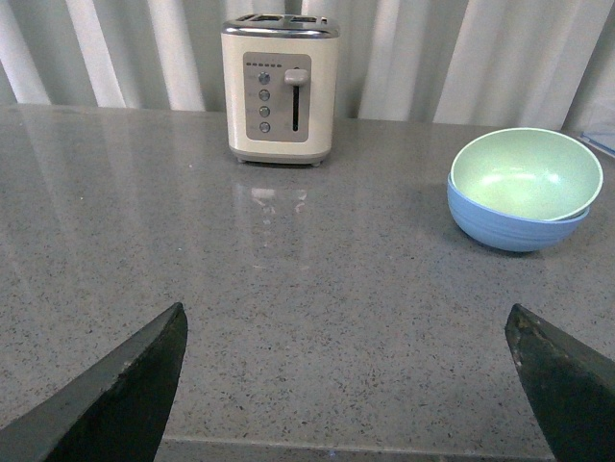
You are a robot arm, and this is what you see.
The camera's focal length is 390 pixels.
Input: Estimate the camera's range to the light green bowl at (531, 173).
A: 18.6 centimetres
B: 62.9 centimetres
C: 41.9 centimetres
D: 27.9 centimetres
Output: C
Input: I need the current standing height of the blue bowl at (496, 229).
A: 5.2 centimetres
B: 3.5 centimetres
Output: A
